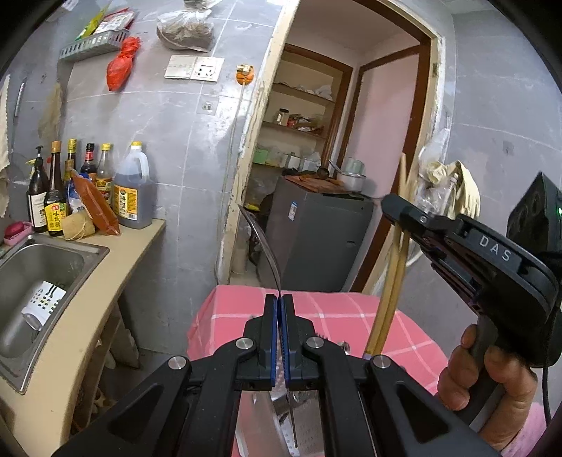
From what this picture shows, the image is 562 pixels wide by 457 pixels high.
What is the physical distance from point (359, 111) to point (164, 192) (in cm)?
167.9

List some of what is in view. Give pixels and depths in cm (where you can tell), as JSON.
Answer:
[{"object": "grey appliance", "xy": [316, 239], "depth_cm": 122.3}, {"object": "pink checked tablecloth", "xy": [228, 313], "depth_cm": 37.4}, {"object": "steel sink", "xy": [42, 267]}, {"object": "thin metal utensil", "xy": [262, 243]}]

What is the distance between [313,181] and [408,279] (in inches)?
30.66

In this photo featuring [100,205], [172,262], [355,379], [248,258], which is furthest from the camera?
[248,258]

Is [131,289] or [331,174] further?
[331,174]

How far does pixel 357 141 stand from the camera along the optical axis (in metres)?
1.542

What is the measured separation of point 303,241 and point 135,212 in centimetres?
88.1

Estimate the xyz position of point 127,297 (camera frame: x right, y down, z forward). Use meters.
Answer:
(-0.634, 0.222, 0.742)

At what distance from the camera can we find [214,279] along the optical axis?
2.589 ft

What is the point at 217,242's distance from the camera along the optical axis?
72.5 centimetres

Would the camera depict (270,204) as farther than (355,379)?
Yes

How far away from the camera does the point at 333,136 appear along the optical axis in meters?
1.775

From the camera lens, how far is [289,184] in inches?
51.28

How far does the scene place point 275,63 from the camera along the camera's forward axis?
0.504 m

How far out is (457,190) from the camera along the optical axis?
1.990 ft

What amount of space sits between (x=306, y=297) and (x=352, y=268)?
3.447 feet

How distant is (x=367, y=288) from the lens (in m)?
1.028

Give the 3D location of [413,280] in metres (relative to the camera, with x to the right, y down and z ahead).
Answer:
(0.648, 0.164, 0.884)
